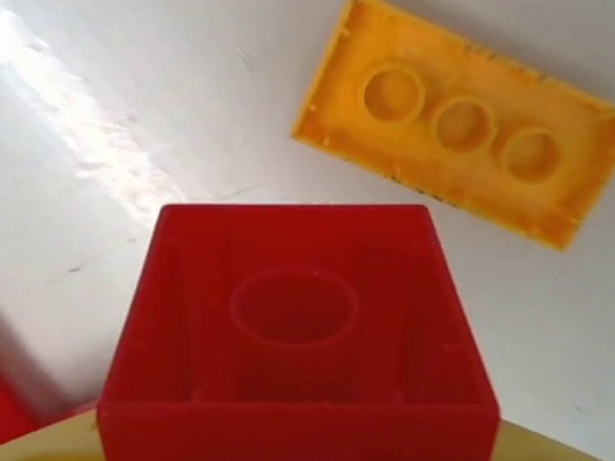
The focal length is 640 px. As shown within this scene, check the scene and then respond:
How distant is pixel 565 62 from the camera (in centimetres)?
13.5

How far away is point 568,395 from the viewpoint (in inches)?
6.57

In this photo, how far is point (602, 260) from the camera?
15.2 cm

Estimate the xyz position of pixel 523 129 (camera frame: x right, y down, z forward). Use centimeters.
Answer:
(4.3, -2.1, 12.9)

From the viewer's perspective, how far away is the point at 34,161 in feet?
0.480

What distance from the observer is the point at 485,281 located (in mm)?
155

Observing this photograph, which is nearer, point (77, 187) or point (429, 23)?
point (429, 23)

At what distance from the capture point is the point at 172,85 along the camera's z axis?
0.139 meters

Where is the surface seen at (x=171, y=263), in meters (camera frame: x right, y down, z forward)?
(-0.015, 0.004, 0.071)

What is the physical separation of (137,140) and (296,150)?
3.6 cm

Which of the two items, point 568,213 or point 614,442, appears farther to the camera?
point 614,442

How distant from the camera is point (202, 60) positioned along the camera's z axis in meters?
0.136

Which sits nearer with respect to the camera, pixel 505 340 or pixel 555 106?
pixel 555 106

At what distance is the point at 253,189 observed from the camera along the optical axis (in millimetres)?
147

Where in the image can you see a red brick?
(299, 344)

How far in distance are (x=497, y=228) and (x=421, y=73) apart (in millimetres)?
44

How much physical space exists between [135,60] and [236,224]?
0.253ft

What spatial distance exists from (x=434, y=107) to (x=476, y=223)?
34 mm
